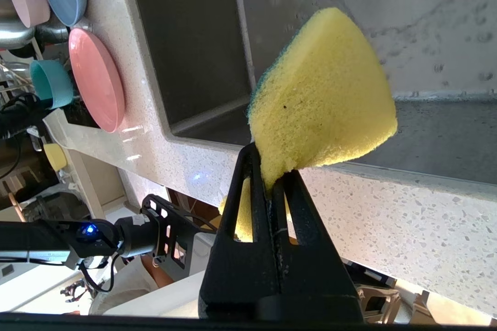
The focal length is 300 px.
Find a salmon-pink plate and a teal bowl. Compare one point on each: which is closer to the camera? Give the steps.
Salmon-pink plate: pixel (96, 75), depth ≈ 57.3 cm
Teal bowl: pixel (51, 81), depth ≈ 66.8 cm
Comparison: 57.3 < 66.8
Closer: salmon-pink plate
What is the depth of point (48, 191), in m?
1.331
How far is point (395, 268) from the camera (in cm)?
26.7
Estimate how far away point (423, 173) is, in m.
0.235
